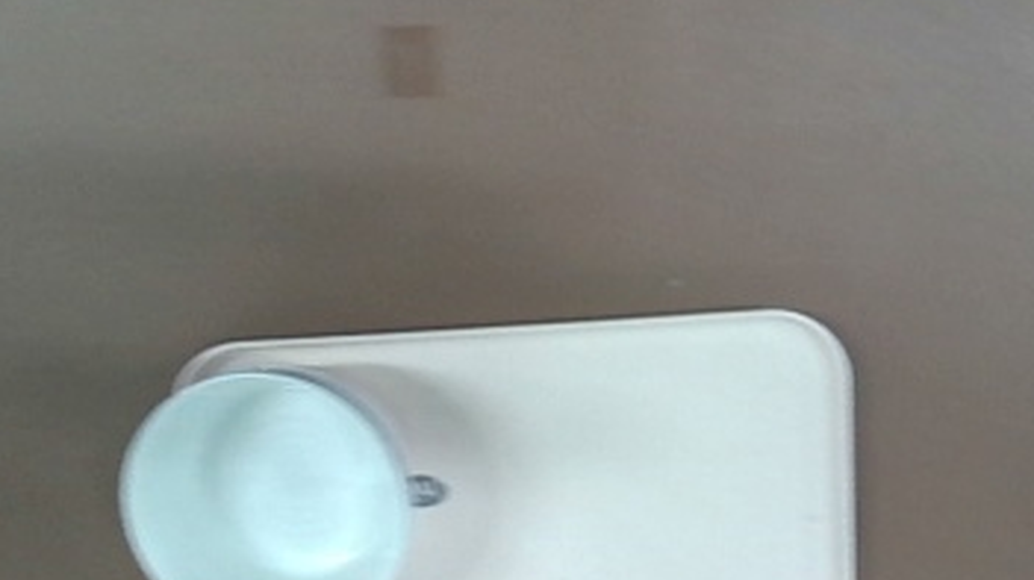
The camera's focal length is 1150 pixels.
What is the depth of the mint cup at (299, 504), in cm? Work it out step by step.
Actual span ≈ 11.8 cm
Opposite edges: (122, 504), (408, 504)
Span in pixels = 408 − 122 = 286 px
Depth = focal length × actual span ÷ span in pixels = 1150 × 11.8 ÷ 286 = 47.4 cm
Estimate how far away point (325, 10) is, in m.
0.48
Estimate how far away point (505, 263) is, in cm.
51.0
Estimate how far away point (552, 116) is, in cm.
49.4
